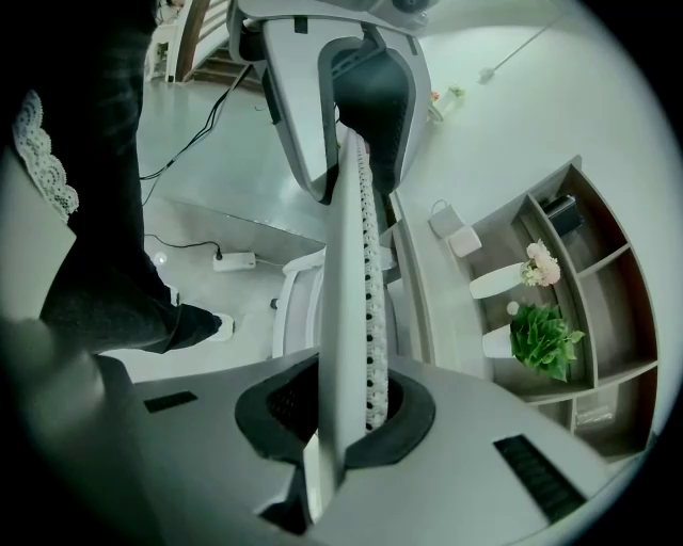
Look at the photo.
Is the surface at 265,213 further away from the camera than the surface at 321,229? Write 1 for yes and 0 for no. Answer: 0
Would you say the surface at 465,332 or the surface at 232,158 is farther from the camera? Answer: The surface at 232,158
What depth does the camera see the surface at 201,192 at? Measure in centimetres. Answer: 55.0 cm
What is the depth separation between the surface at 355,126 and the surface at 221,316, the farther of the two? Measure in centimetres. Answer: 51.4 cm
